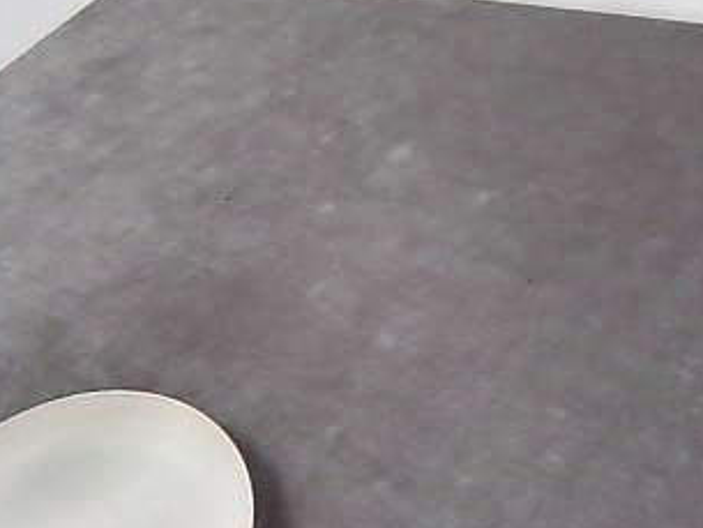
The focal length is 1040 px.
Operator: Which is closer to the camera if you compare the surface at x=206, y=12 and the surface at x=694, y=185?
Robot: The surface at x=694, y=185 is nearer the lens.
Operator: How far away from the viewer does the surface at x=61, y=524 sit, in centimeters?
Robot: Roughly 52.2 centimetres from the viewpoint.
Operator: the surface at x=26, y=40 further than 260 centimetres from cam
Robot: no
